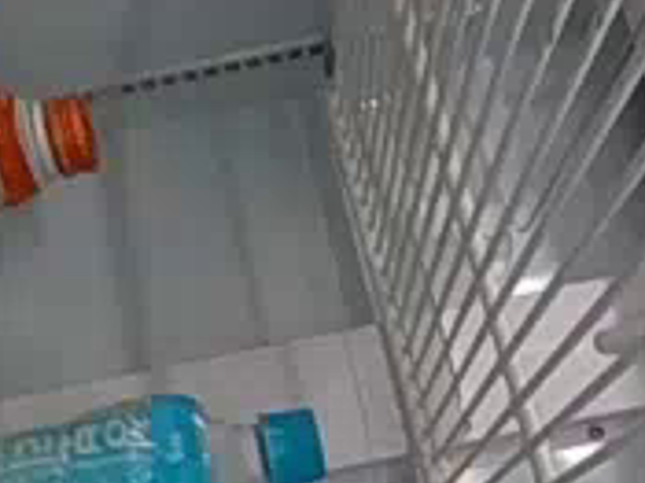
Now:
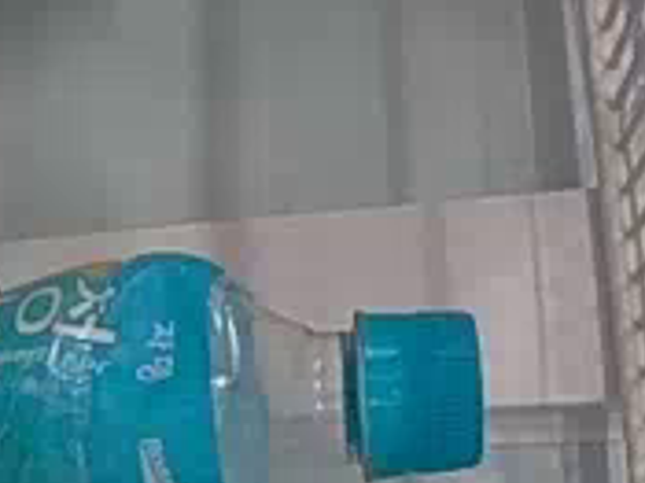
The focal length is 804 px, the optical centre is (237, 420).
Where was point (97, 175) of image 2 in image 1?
[55, 346]
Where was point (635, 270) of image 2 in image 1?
[411, 372]
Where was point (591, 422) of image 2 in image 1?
[403, 467]
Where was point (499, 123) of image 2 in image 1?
[317, 286]
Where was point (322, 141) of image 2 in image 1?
[207, 309]
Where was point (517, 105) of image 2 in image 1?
[327, 274]
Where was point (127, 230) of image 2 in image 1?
[84, 382]
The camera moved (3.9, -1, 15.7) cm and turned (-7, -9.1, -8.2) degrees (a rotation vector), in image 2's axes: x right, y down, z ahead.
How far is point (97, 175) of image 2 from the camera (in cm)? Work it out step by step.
Same point in image 1: (55, 346)
Lens distortion: small
Corrected for the turn = (55, 346) rotated by (7, 9.1, 8.2) degrees = (202, 232)
Parallax in x = 202 - 97 = 105 px
Pixels from centre = 202 - 237 = -35 px
Depth = (focal length * move right - pixels from centre * move ahead) / parallax = (804 * 3.9 - (-35) * 15.7) / 105 = (3135.6 - (-549.5)) / 105 = 3685.1 / 105 = 35.1 cm
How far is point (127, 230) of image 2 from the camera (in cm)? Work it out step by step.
Same point in image 1: (84, 382)
Lens distortion: small
Corrected for the turn = (84, 382) rotated by (7, 9.1, 8.2) degrees = (226, 272)
Parallax in x = 226 - 127 = 99 px
Pixels from centre = 226 - 237 = -11 px
Depth = (focal length * move right - pixels from centre * move ahead) / parallax = (804 * 3.9 - (-11) * 15.7) / 99 = (3135.6 - (-172.7)) / 99 = 3308.3 / 99 = 33.4 cm
